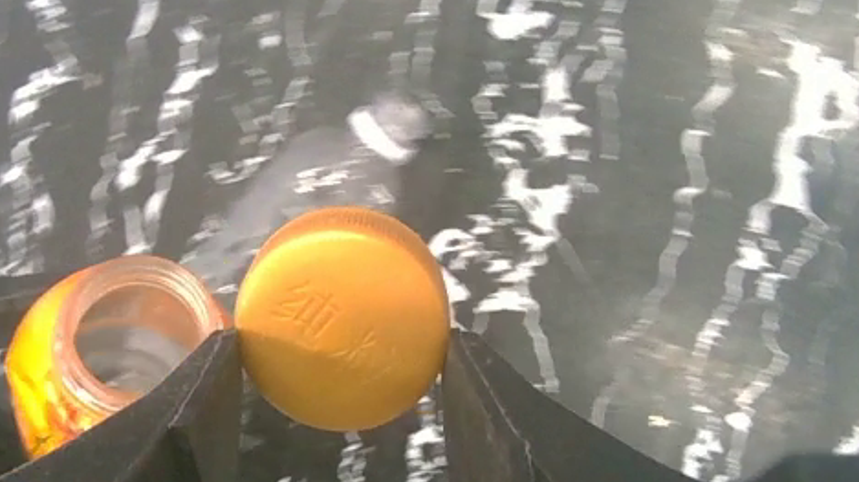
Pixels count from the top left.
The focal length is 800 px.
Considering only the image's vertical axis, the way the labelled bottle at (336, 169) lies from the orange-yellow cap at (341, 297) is up.
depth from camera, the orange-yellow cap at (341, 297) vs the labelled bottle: closer
